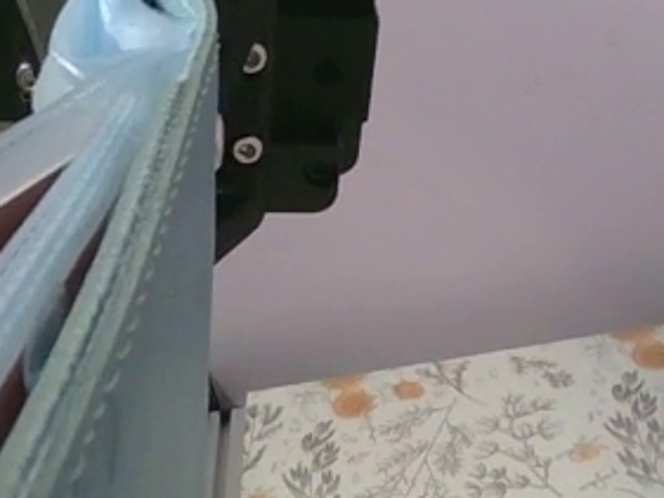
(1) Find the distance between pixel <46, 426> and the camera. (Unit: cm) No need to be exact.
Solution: 7 cm
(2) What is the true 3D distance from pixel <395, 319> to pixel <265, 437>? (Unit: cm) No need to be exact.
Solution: 14 cm
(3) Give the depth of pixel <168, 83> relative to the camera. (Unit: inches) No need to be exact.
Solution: 4 in
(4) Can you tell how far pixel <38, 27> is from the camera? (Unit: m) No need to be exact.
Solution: 0.19 m
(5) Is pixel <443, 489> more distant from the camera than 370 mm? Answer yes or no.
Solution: yes
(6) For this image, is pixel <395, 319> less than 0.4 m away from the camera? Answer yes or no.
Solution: no
